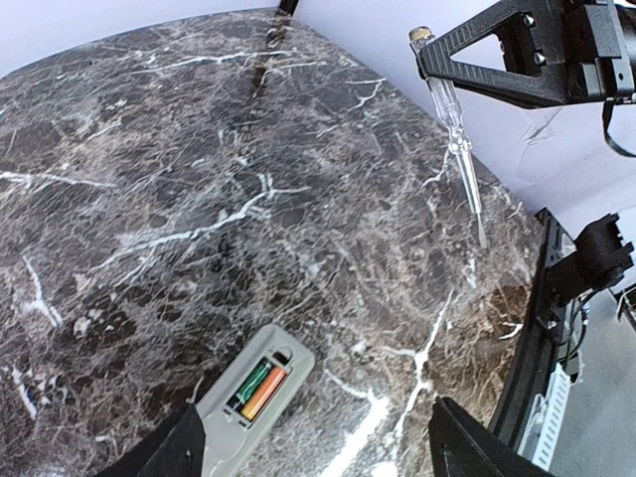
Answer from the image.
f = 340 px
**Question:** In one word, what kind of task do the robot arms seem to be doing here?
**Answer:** Manipulation

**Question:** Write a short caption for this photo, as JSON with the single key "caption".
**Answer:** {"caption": "A black robot gripper holds a slim clear object over a dark marbled tabletop with a rounded grey case on it"}

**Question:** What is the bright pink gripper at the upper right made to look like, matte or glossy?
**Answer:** That gripper is black, not pink.

**Question:** What is the distance that the fingertips are from the point at pixel column 256, row 389? (Unit: cm)
**Answer:** It's 13.9 cm.

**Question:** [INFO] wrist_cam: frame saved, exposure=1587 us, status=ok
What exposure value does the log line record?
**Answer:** 1587 us

